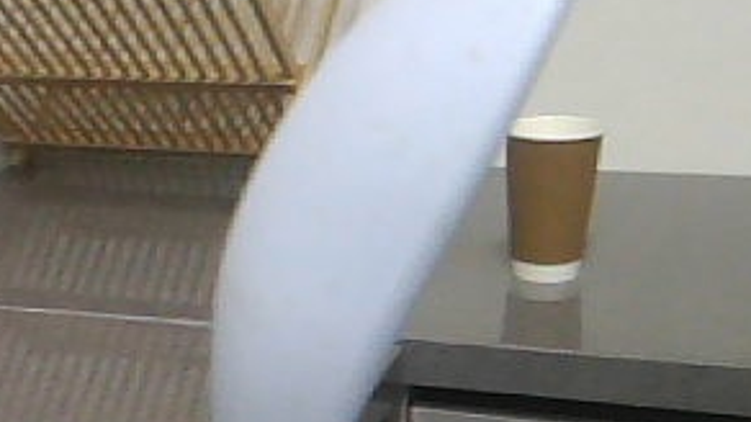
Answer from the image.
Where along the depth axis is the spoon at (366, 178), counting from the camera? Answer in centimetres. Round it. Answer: Roughly 10 centimetres.
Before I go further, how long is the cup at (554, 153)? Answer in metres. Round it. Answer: Roughly 0.15 metres.
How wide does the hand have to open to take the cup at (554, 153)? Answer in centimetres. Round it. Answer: Roughly 7 centimetres.
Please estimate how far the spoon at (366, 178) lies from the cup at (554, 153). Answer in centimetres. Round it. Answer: Roughly 101 centimetres.
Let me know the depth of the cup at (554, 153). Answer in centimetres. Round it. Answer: Roughly 108 centimetres.
